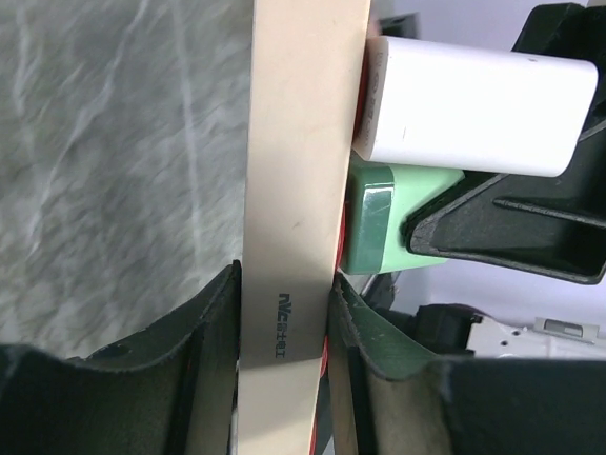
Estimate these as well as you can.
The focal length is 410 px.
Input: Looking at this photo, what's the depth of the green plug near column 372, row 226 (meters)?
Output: 0.144 m
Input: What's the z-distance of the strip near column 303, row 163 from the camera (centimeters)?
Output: 11.2 cm
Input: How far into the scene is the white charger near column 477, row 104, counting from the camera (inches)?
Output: 4.2 in
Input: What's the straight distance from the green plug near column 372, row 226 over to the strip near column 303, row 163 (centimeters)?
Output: 4.4 cm
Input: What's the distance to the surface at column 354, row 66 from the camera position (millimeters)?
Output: 105 mm
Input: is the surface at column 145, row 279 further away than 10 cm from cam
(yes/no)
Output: yes
